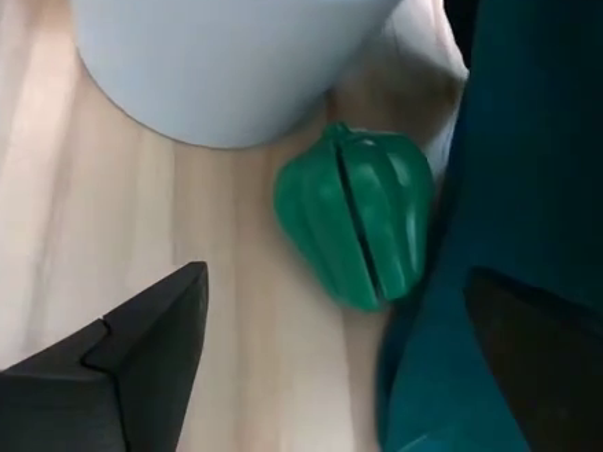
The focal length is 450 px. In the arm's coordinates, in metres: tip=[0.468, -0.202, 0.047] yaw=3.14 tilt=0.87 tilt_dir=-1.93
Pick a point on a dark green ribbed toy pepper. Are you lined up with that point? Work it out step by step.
Dark green ribbed toy pepper: at (353, 215)
Going straight down, the gripper lands at: (272, 317)
Error right in the image ≈ 0.010 m
Error up in the image ≈ 0.022 m
Image right, in the arm's axes = (cos(yaw), sin(yaw)) = (cos(3.14), sin(3.14)) = (-1.000, 0.002)
Image up, in the arm's axes = (-sin(yaw), cos(yaw)) = (-0.002, -1.000)
Move = error right × image right + error up × image up = 0.010 × (-1.000, 0.002) + 0.022 × (-0.002, -1.000) = (-0.010, -0.022) m
New position = tip + move = (0.468, -0.202) + (-0.010, -0.022) = (0.458, -0.224) m
Length of the move = √((-0.010)² + (-0.022)²) = 0.024 m
Lined up (within 0.02 m)? 0.024 ≥ 0.02, so no
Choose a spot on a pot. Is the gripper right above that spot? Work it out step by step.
Pot: at (234, 40)
Going straight down, the gripper lands at: (272, 317)
Error right in the image ≈ -0.033 m
Error up in the image ≈ 0.052 m
Image right, in the arm's axes = (cos(yaw), sin(yaw)) = (cos(3.14), sin(3.14)) = (-1.000, 0.002)
Image up, in the arm's axes = (-sin(yaw), cos(yaw)) = (-0.002, -1.000)
Move = error right × image right + error up × image up = -0.033 × (-1.000, 0.002) + 0.052 × (-0.002, -1.000) = (0.033, -0.052) m
New position = tip + move = (0.468, -0.202) + (0.033, -0.052) = (0.501, -0.254) m
Length of the move = √(0.033² + (-0.052)²) = 0.062 m
Lined up (within 0.02 m)? 0.062 ≥ 0.02, so no
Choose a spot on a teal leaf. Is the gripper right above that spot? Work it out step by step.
Teal leaf: at (584, 138)
Going straight down, the gripper lands at: (272, 317)
Error right in the image ≈ 0.040 m
Error up in the image ≈ 0.026 m
Image right, in the arm's axes = (cos(yaw), sin(yaw)) = (cos(3.14), sin(3.14)) = (-1.000, 0.002)
Image up, in the arm's axes = (-sin(yaw), cos(yaw)) = (-0.002, -1.000)
Move = error right × image right + error up × image up = 0.040 × (-1.000, 0.002) + 0.026 × (-0.002, -1.000) = (-0.040, -0.026) m
New position = tip + move = (0.468, -0.202) + (-0.040, -0.026) = (0.428, -0.228) m
Length of the move = √((-0.040)² + (-0.026)²) = 0.048 m
Lined up (within 0.02 m)? 0.048 ≥ 0.02, so no
